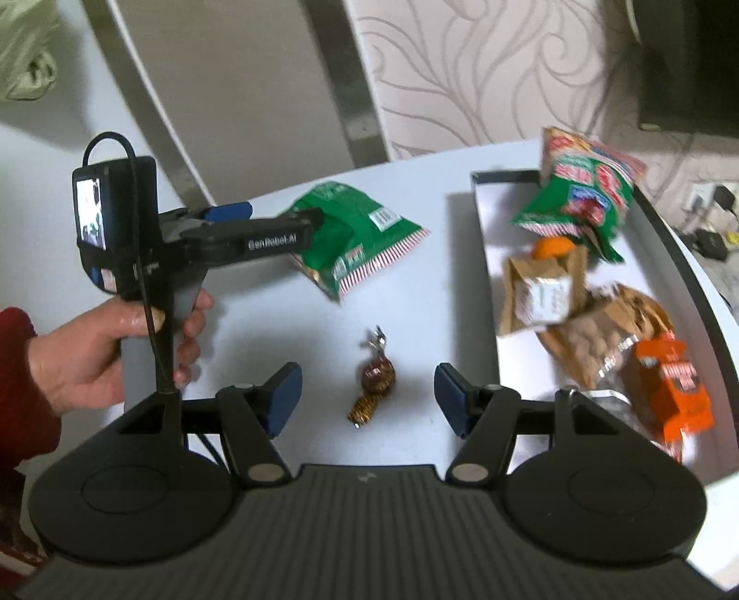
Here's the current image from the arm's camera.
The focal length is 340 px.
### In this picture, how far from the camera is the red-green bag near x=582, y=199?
~21.7 centimeters

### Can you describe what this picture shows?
A hand holds a black gripper device over a white table with a green packet, a small brown beaded object, and a dark-rimmed tray of assorted snack packets.

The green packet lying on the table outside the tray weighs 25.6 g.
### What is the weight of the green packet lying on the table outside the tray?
The green packet lying on the table outside the tray weighs 25.6 g.

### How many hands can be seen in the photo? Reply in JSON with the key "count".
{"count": 1}

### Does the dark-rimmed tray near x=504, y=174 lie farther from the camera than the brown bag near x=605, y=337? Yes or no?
Yes

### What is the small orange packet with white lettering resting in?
It is resting in the white tray with the dark rim.

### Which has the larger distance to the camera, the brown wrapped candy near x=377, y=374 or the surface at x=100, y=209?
The brown wrapped candy near x=377, y=374

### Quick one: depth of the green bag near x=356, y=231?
~28.1 centimeters

